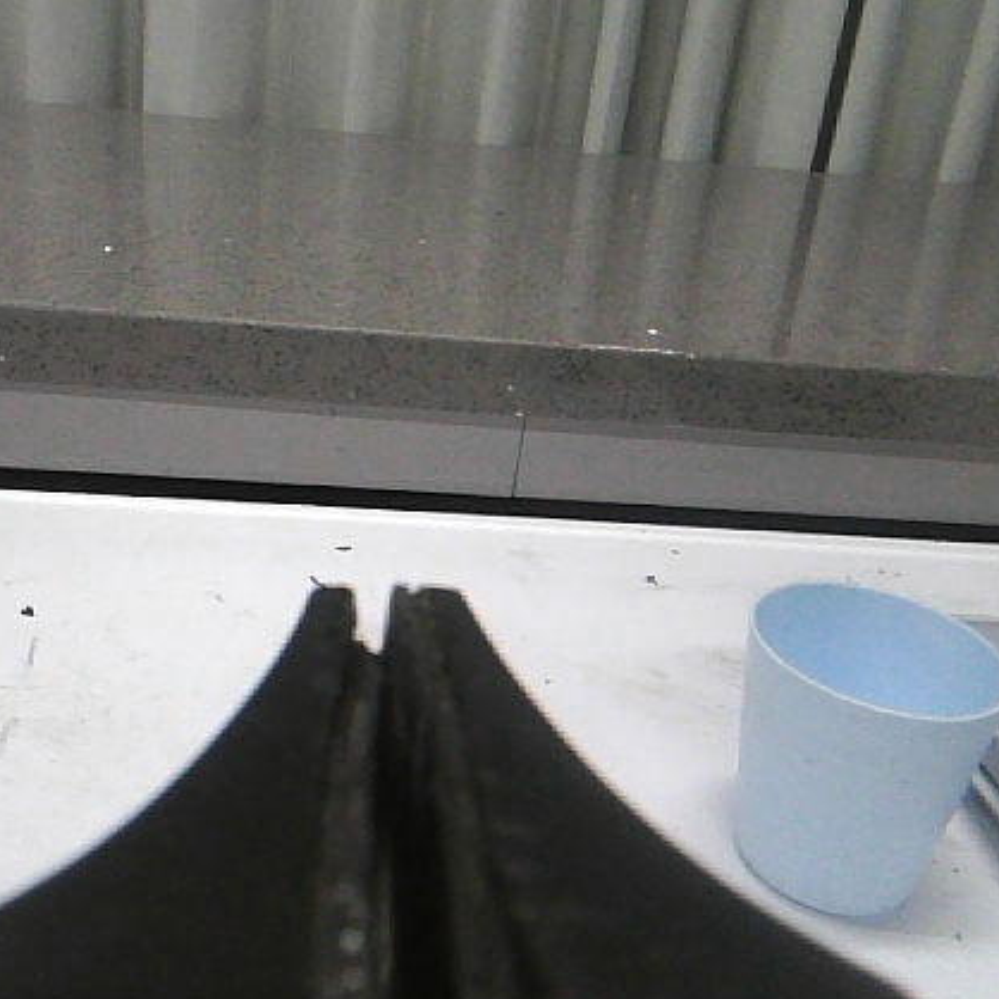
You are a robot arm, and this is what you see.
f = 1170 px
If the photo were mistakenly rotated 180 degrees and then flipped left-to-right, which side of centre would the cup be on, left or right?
right
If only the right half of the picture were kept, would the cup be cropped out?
no
